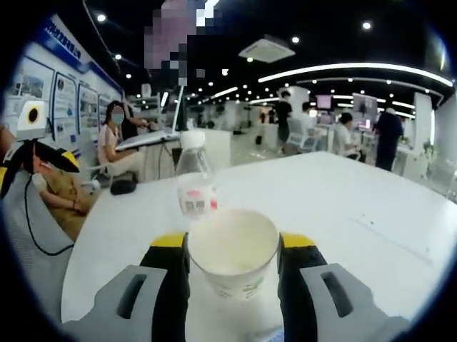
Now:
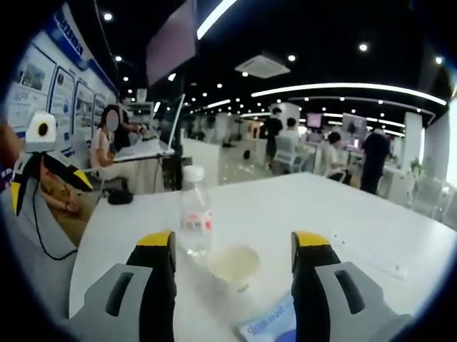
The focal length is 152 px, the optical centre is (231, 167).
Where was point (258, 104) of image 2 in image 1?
[266, 89]
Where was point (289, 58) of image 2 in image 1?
[293, 40]
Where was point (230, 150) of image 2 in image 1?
[242, 137]
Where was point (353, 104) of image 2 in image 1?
[362, 85]
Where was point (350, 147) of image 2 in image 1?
[362, 127]
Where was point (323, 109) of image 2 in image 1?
[332, 91]
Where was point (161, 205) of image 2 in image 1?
[166, 191]
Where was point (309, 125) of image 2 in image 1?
[319, 107]
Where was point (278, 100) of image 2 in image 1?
[286, 84]
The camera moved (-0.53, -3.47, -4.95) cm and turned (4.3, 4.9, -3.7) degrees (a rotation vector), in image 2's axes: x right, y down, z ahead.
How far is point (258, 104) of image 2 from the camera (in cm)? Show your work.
Match in image 1: (266, 89)
Lens distortion: too large to triangulate
Estimated depth ≈ 492.4 cm
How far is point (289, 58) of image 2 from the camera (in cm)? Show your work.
Match in image 1: (293, 40)
Lens distortion: too large to triangulate
Estimated depth ≈ 222.2 cm
